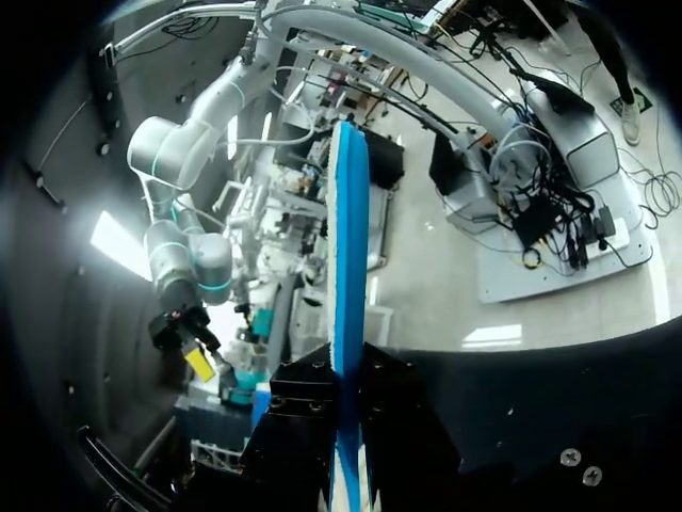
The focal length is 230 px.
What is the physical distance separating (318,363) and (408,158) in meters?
2.178

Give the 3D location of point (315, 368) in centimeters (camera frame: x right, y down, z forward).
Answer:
(-1.3, 4.3, 8.3)

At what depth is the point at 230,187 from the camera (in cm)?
179.7

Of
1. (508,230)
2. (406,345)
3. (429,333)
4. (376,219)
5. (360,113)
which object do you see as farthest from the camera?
(360,113)

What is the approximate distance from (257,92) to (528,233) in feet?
3.274

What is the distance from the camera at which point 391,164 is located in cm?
191.4

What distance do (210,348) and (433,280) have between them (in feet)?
3.935

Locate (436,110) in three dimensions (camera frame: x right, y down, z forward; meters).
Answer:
(0.812, -1.402, 1.611)

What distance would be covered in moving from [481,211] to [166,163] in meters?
0.983

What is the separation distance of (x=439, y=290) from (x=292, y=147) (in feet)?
5.828

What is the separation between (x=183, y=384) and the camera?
3.797 m

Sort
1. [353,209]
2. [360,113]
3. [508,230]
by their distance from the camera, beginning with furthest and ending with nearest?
1. [360,113]
2. [508,230]
3. [353,209]

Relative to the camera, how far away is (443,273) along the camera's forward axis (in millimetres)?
1188

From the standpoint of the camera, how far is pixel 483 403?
0.434 ft

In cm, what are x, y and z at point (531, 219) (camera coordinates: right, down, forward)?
(68.6, -16.4, 62.7)

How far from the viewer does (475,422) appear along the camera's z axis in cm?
12.9

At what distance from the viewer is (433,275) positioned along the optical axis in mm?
1266

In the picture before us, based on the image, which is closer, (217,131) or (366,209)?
(366,209)

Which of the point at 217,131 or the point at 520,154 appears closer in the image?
the point at 217,131

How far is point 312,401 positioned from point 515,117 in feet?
3.349

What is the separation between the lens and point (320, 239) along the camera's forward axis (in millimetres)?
3213

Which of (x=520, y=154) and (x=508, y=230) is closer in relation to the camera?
(x=520, y=154)

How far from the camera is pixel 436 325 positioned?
1124mm
